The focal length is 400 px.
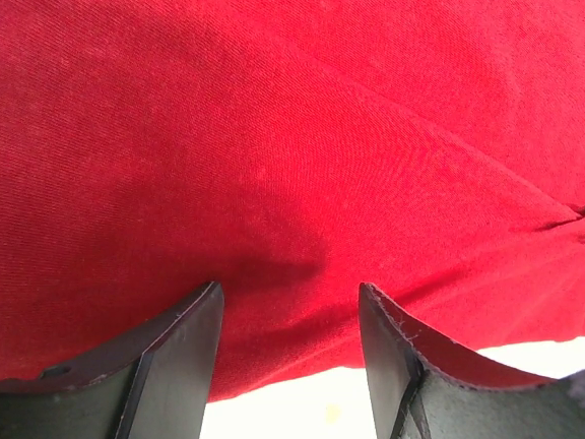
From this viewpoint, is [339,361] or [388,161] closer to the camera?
[388,161]

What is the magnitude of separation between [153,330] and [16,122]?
0.061 meters

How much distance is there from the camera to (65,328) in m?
0.126

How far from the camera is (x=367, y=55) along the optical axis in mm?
147

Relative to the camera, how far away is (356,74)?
14.8cm

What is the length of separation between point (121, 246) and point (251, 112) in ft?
0.194

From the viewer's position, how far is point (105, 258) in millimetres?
124

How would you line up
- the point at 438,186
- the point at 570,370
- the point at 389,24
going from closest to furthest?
the point at 389,24, the point at 438,186, the point at 570,370

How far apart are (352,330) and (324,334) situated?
0.015 metres

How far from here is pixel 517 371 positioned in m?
0.068

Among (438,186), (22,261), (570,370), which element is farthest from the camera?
(570,370)

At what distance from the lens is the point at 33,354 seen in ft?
0.403

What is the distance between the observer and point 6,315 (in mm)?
115

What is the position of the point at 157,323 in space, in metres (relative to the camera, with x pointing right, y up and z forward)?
(-0.034, -0.027, 0.102)

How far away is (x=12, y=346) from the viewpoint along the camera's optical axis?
11.9 cm

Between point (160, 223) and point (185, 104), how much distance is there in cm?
3.7

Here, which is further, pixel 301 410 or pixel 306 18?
pixel 301 410

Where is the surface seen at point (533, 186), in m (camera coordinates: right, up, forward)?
(0.146, 0.020, 0.231)

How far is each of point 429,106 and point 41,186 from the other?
149mm

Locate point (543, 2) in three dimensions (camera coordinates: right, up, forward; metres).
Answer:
(0.123, 0.106, 0.187)

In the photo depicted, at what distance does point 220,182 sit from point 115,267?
43 millimetres

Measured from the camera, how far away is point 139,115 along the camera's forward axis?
0.113 meters

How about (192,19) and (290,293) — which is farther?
(290,293)
